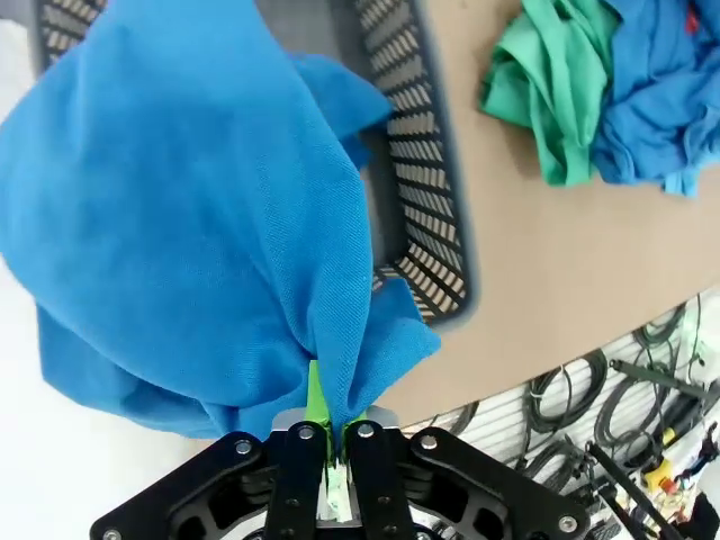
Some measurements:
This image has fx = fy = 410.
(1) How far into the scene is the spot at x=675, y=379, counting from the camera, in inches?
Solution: Approx. 27.4 in
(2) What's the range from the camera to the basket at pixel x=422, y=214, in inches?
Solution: Approx. 11.5 in
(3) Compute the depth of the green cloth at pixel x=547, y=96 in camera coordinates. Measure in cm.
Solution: Approx. 27.5 cm
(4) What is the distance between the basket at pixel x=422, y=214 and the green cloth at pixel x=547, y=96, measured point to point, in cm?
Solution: Approx. 14.2 cm
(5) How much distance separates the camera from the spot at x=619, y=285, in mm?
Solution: Approx. 416 mm
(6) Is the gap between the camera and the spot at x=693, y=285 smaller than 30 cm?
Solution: No
